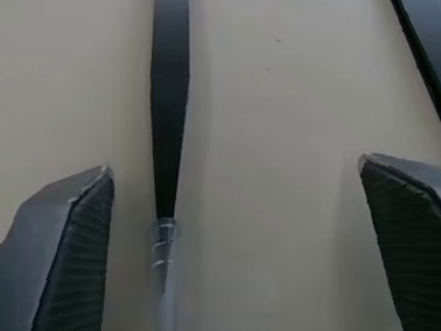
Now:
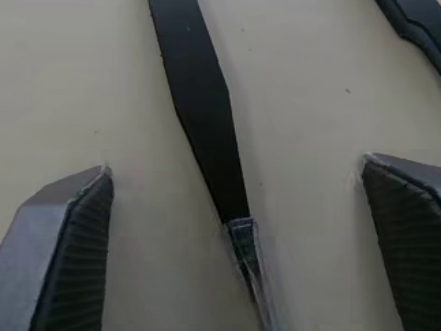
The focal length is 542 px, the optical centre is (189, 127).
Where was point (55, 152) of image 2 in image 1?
[324, 139]
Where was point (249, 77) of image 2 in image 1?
out of view
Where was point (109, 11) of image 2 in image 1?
[357, 14]
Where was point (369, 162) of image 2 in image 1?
on the gripper
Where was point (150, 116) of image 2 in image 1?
[412, 121]
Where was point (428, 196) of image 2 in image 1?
on the gripper
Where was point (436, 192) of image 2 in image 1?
on the gripper
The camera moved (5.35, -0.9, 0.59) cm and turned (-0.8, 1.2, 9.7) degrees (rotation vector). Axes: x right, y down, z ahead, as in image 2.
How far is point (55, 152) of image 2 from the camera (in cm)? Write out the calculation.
Match in image 1: (324, 139)
Lens distortion: small
Corrected for the turn = (324, 139) rotated by (0.8, -1.2, -9.7) degrees = (312, 110)
Shift in x = 312 - 55 = 257 px
Pixels from centre = 312 - 189 = 123 px
Depth = (focal length · move right - pixels from centre · move ahead) / shift = (542 · 5.35 - 123 · 0.59) / 257 = (2899.7 - 72.57) / 257 = 2827.13 / 257 = 11.0 cm
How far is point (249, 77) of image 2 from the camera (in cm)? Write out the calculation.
Match in image 1: out of view, so can't triangulate
Depth by eye ≈ 11.7 cm
